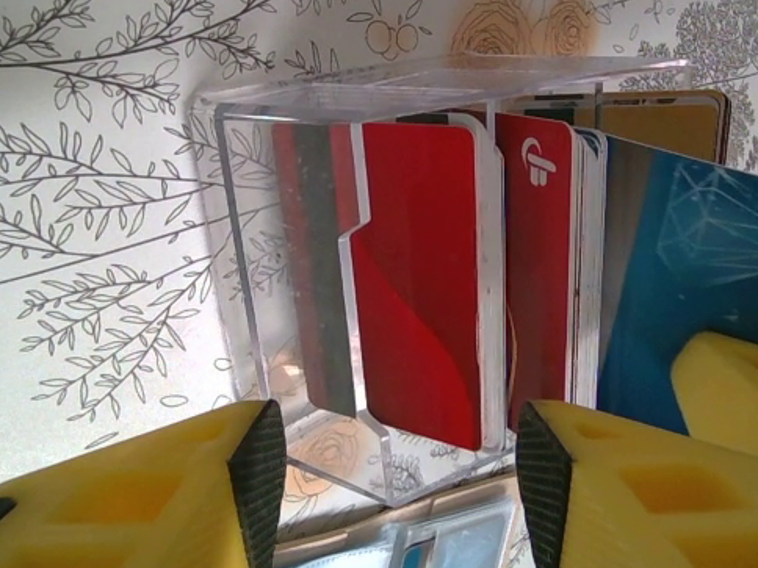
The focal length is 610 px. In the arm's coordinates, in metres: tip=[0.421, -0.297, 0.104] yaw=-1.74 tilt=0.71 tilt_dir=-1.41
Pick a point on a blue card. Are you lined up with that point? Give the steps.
Blue card: pixel (716, 282)
Going straight down, the gripper lands at: (194, 280)
Error right in the picture ~ 0.077 m
Error up in the picture ~ 0.007 m
Picture right, in the arm's axes = (cos(yaw), sin(yaw)) = (cos(-1.74), sin(-1.74)) = (-0.168, -0.986)
Picture up, in the arm's axes = (-sin(yaw), cos(yaw)) = (0.986, -0.168)
Move = error right * picture right + error up * picture up = 0.077 * (-0.168, -0.986) + 0.007 * (0.986, -0.168) = (-0.006, -0.077) m
Goal = tip + move = (0.421, -0.297) + (-0.006, -0.077) = (0.415, -0.374) m
Length of the move = sqrt((-0.006)**2 + (-0.077)**2) = 0.077 m
Lined up (within 0.02 m)? 0.077 >= 0.02, so no
